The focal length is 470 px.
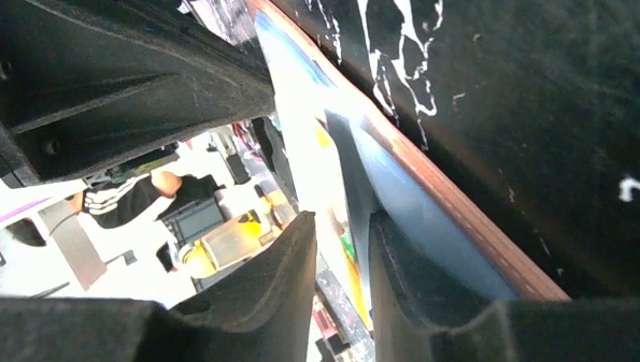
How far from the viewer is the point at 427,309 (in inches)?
2.82

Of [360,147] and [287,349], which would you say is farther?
[360,147]

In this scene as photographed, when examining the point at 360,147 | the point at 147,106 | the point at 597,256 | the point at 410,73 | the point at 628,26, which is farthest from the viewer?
the point at 147,106

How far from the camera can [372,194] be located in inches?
4.85

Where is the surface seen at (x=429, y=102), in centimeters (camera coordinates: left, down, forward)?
(-2.0, -1.4, 8.4)

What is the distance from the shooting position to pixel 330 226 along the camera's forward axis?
18.2cm

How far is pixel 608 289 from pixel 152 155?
39.7 cm

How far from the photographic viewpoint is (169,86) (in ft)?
0.498

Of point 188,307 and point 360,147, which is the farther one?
point 360,147

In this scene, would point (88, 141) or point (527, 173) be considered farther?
point (88, 141)

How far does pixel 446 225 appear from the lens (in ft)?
0.293

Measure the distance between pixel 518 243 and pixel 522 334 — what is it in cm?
5.1

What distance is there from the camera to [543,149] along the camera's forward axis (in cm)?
6.1

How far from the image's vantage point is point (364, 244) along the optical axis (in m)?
0.148

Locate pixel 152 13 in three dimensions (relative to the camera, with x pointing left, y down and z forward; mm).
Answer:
(50, -50, 139)

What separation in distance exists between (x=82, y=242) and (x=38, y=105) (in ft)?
3.398

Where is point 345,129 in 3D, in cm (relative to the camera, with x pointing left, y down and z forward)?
(-0.7, -1.4, 12.2)

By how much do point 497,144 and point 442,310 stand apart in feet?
0.088

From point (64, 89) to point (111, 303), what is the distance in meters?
0.128

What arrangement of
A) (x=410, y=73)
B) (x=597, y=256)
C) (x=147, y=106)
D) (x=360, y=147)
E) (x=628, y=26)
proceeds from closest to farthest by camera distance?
(x=628, y=26) < (x=597, y=256) < (x=410, y=73) < (x=360, y=147) < (x=147, y=106)

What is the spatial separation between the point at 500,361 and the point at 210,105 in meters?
0.141

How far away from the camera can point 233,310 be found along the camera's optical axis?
72 mm

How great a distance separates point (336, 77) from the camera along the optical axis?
11.7 cm
